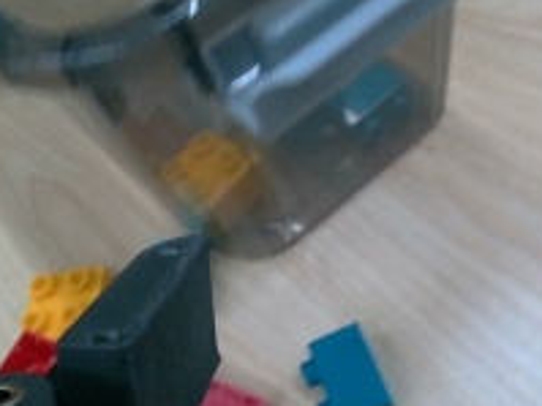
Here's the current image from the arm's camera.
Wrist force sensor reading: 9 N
quick q: the surface at <437, 137> farther from cam than the blue brick at <347, 374>? Write 1 for yes and 0 for no.
=> 1
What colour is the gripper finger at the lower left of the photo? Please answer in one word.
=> Black
Can you tell how far the surface at <374, 230> is from the camera in inches?
=> 9.3 inches, roughly.
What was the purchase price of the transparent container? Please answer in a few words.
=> Cannot tell from the photo
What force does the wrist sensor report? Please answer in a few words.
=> 9 N
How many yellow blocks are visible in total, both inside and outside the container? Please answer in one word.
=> Two
Is the surface at <399, 132> farther from the camera than the surface at <518, 39>, or is it the other way around?
=> The surface at <518, 39> is the more distant one.
